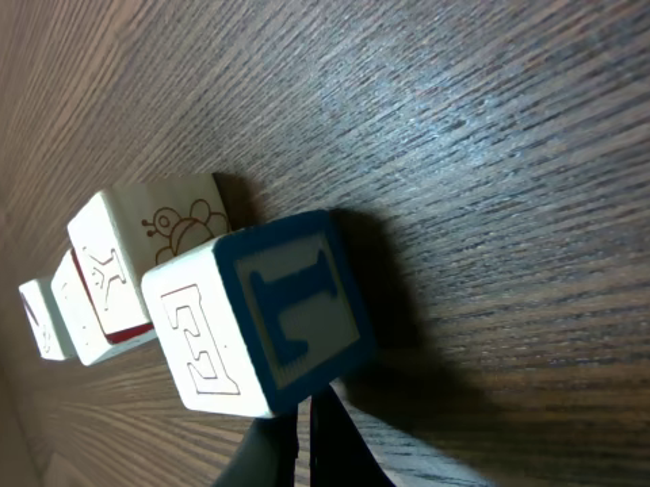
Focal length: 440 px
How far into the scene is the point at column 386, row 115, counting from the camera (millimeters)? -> 76 millimetres
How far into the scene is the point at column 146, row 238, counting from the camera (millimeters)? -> 95 millimetres
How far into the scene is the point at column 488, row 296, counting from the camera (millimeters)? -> 73 millimetres
